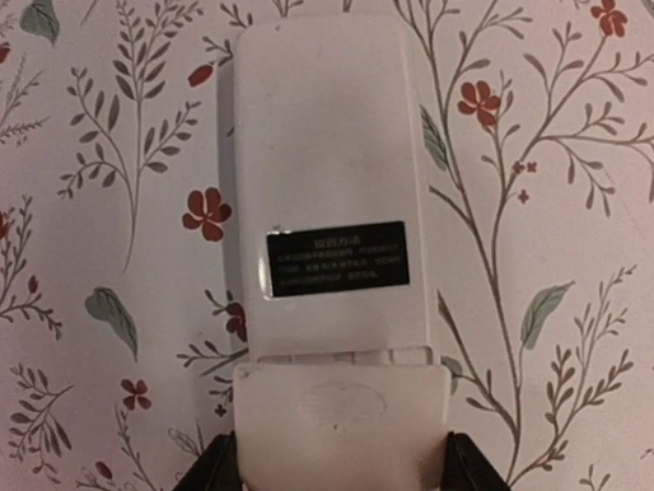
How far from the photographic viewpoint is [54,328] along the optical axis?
138mm

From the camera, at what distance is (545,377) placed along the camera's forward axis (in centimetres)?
12.9

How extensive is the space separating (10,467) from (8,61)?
17.6 cm

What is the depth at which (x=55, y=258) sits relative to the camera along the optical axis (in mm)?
139

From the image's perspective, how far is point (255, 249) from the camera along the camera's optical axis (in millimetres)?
116

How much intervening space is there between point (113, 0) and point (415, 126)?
129 millimetres

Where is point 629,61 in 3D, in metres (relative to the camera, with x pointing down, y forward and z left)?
(-0.070, 0.128, -0.116)

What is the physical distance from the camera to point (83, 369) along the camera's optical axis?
137 millimetres

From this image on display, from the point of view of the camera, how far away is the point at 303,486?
0.092 meters

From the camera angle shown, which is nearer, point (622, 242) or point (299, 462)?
point (299, 462)

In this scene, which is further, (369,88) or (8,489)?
(8,489)

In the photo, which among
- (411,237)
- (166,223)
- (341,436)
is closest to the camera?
(341,436)

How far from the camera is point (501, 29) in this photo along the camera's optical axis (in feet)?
0.430

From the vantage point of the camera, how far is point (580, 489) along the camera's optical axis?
12.7 cm

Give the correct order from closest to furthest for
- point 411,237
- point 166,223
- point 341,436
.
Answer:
point 341,436
point 411,237
point 166,223

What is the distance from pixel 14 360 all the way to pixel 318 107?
0.151 metres

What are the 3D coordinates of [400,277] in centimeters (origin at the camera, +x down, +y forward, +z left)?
(0.9, 11.4, -1.9)

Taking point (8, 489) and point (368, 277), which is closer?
point (368, 277)

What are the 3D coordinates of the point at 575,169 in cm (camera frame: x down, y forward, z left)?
(-2.5, 12.9, -8.4)

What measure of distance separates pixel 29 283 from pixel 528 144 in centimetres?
18.7

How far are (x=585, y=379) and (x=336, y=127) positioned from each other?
0.119 m

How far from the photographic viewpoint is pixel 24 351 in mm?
139

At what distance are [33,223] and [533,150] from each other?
0.181 metres
